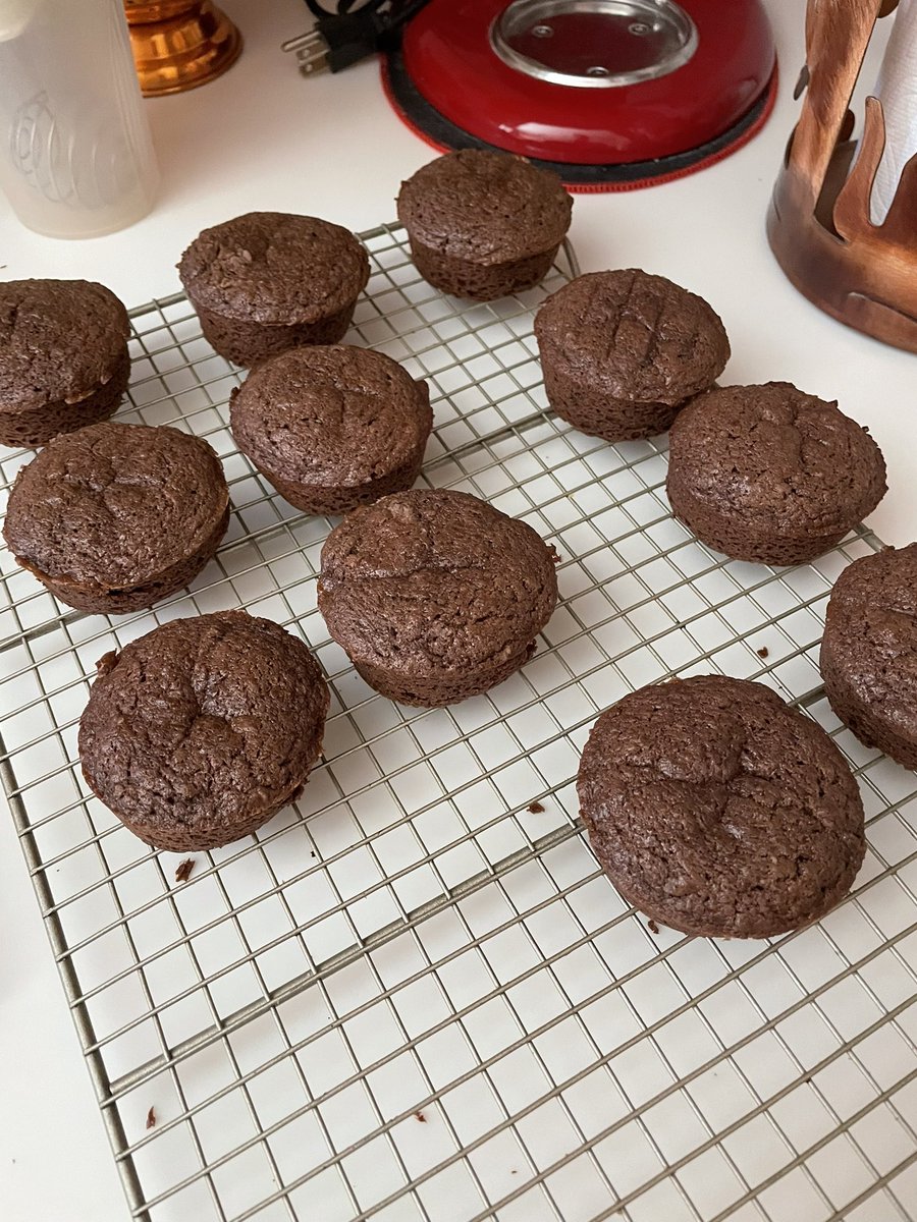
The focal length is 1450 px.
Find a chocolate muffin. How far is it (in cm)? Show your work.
Location: (721, 809)
Endpoints: (592, 733), (851, 885)
Span in pixels = √((851 − 592)² + (885 − 733)²) = 300 px
Actual span ≈ 8.0 cm
Depth = focal length × actual span / span in pixels = 1450 × 8.0 / 300 = 38.7 cm
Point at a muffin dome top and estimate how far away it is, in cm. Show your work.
Location: (274, 269)
Endpoints: (178, 269), (367, 267)
Span in pixels = √((367 − 178)² + (269 − 267)²) = 189 px
Actual span ≈ 6.4 cm
Depth = focal length × actual span / span in pixels = 1450 × 6.4 / 189 = 49.1 cm
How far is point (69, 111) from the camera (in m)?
0.503
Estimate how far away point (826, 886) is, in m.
0.382
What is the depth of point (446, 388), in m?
0.512
